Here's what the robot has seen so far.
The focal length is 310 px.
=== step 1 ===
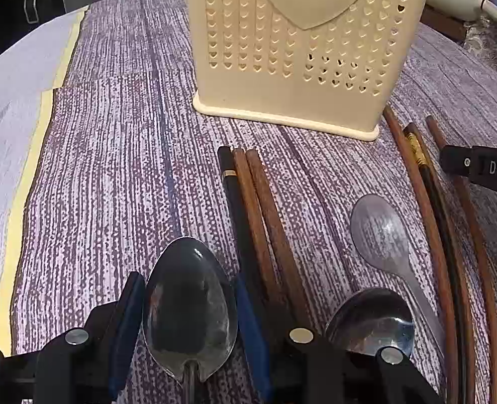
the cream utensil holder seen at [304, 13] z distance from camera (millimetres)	137
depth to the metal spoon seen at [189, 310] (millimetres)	103
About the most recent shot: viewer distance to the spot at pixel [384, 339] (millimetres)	100
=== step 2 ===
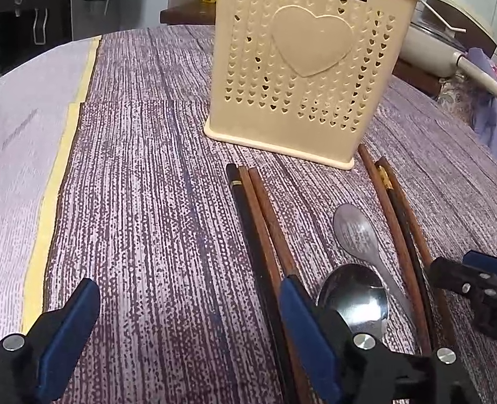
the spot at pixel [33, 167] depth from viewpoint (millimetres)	183
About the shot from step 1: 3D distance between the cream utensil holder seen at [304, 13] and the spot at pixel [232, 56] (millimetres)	51
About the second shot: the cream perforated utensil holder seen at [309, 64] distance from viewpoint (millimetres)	196
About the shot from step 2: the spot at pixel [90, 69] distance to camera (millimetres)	320
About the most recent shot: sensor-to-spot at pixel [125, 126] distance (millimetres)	240
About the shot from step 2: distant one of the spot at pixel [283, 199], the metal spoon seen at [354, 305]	spot at pixel [283, 199]
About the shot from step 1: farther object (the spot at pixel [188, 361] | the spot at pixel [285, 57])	spot at pixel [285, 57]
